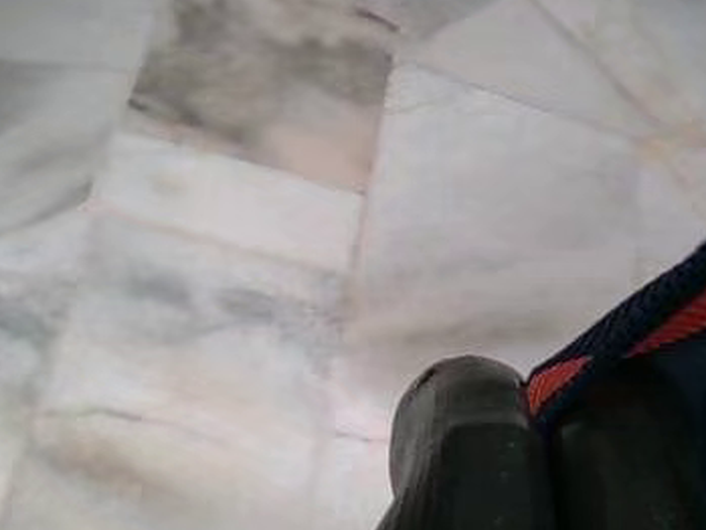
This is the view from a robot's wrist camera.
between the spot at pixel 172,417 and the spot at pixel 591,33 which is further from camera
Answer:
The spot at pixel 591,33.
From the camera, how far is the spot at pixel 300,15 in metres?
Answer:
1.132 m.
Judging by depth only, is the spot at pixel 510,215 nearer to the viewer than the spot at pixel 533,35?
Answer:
Yep.
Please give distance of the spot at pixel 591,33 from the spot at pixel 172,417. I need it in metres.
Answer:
0.739 m.
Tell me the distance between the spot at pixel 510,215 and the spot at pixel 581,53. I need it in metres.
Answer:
0.296 m.
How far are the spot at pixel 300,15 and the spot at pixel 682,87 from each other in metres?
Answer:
0.512 m.
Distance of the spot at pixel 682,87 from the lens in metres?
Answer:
1.040 m.
